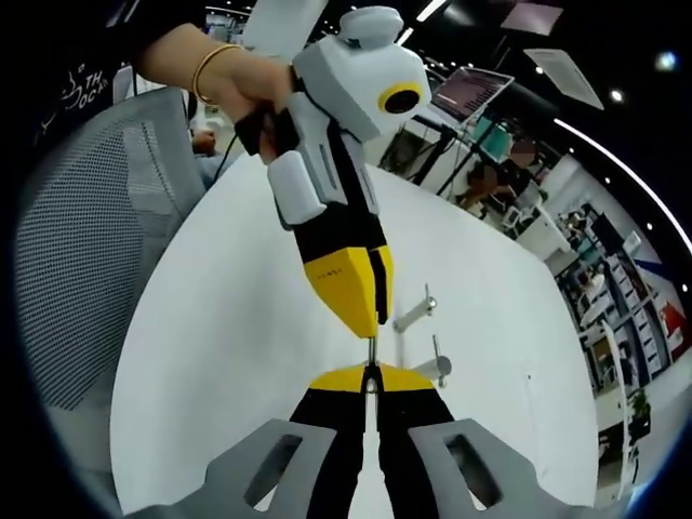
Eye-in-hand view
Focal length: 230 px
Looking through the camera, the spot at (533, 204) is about 272 cm away.
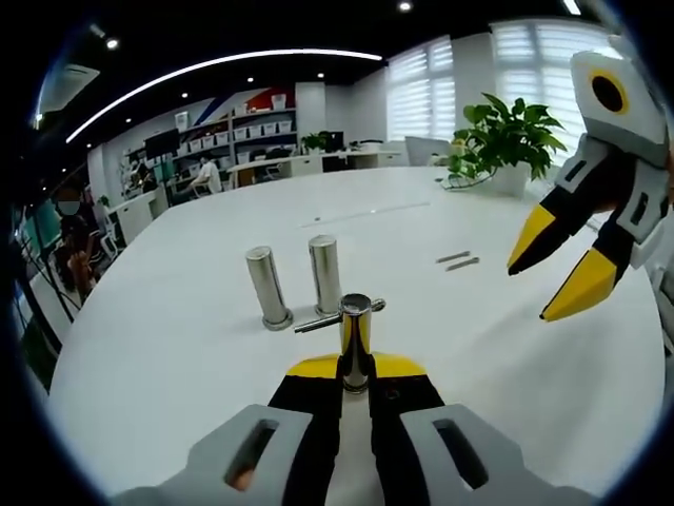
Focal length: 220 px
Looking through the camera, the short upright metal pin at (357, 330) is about 9 cm away.
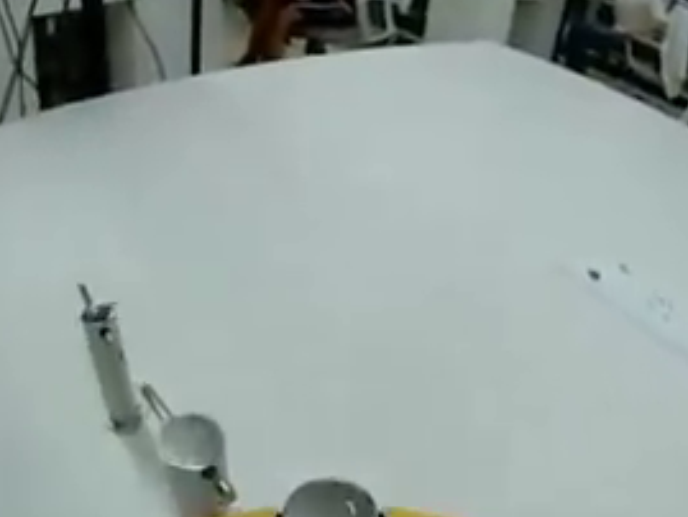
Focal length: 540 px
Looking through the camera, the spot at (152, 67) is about 194 cm away.
